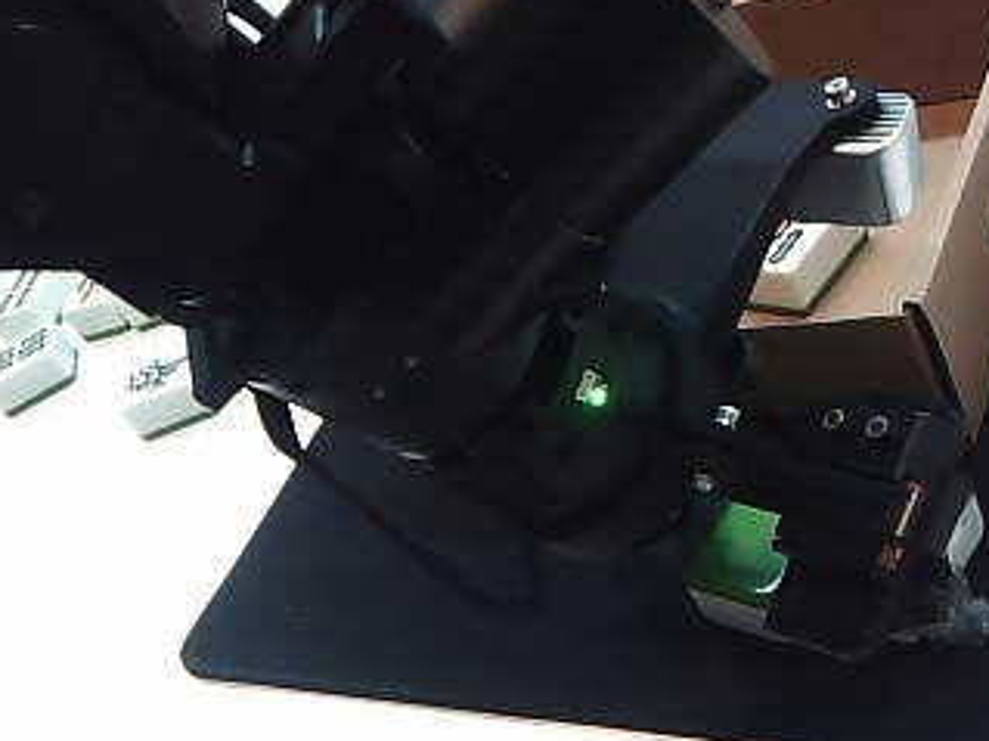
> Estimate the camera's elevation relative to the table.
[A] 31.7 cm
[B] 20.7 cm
[A] 31.7 cm
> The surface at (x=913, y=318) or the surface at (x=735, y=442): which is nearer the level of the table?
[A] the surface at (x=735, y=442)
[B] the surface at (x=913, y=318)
[B] the surface at (x=913, y=318)
